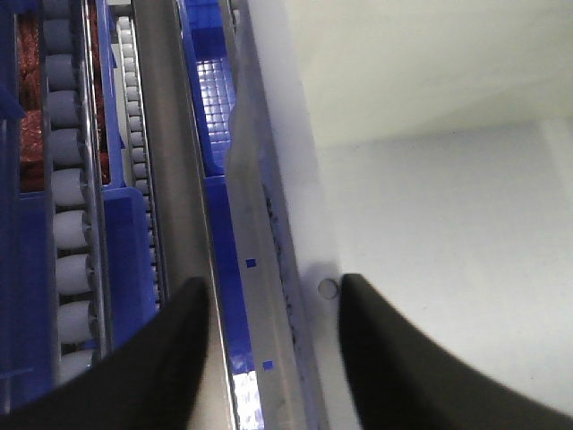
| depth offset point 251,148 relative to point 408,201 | -12 centimetres |
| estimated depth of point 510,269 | 37 centimetres |
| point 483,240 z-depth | 38 centimetres |
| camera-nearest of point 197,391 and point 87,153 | point 197,391 |
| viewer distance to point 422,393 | 7 centimetres |
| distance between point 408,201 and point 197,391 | 31 centimetres |
